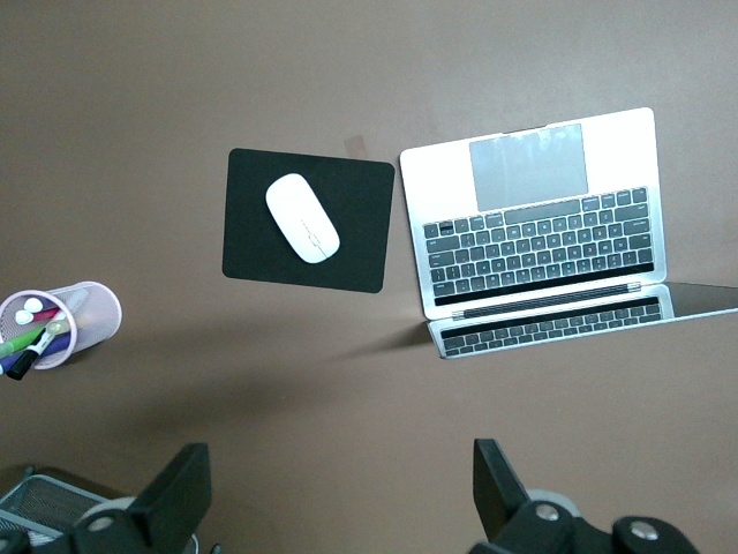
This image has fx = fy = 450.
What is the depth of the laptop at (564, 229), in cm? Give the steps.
Actual size ≈ 30.3 cm
Opposite edges: (415, 256), (661, 213)
Apparent size = √((661 − 415)² + (256 − 213)²) = 250 px
Depth = focal length × actual size ÷ apparent size = 450 × 30.3 ÷ 250 = 54.5 cm
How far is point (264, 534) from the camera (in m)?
0.61
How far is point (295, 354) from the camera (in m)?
0.58
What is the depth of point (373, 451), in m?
0.59
